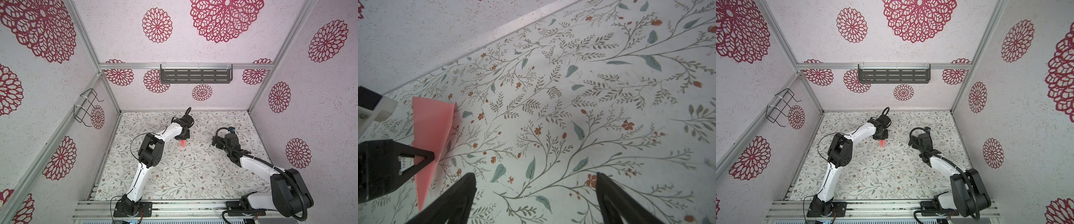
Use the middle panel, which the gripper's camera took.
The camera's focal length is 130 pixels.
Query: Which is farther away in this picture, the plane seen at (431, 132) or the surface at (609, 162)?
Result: the plane seen at (431, 132)
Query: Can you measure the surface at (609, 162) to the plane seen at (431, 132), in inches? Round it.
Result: approximately 13 inches
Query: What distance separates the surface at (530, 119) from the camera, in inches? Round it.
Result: approximately 9 inches
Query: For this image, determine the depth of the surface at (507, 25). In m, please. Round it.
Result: approximately 0.40 metres
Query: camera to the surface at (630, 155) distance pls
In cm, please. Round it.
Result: approximately 17 centimetres
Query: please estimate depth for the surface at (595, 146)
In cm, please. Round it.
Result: approximately 19 centimetres
